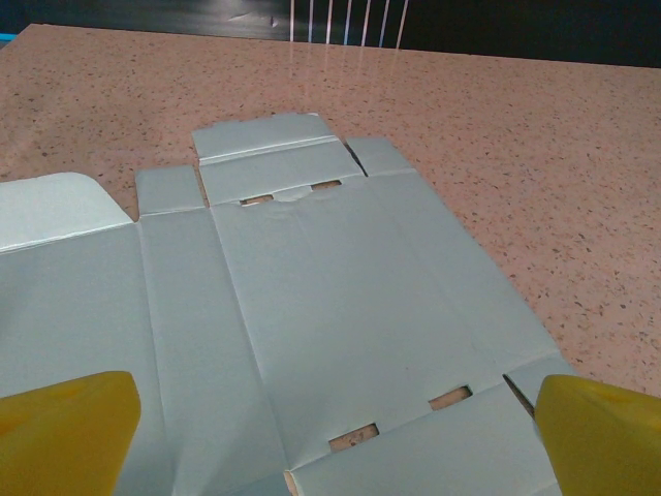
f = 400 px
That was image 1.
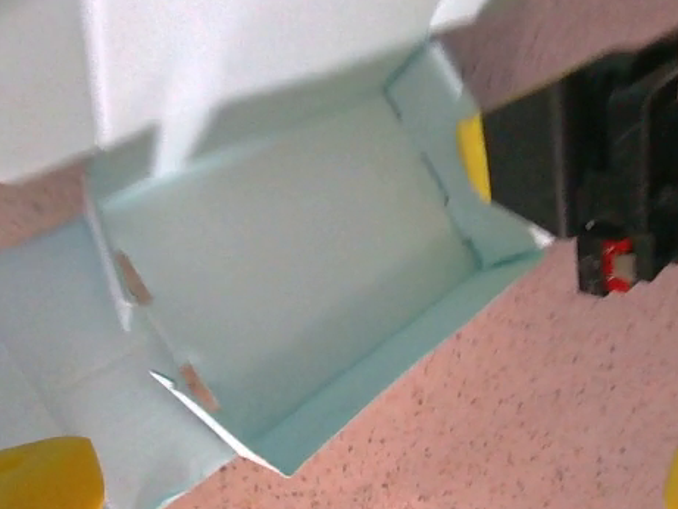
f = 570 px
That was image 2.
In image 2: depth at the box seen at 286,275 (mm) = 232
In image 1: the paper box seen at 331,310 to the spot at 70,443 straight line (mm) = 135
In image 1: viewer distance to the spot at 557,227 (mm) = 255
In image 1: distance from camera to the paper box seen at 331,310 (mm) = 199
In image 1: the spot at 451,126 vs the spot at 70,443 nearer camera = spot at 70,443
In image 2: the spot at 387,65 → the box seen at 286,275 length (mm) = 99
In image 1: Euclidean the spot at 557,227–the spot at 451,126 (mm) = 120
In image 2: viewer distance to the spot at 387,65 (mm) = 243
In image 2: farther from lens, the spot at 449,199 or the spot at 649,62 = spot at 449,199
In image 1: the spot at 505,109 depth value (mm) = 354
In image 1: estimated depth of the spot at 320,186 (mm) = 261
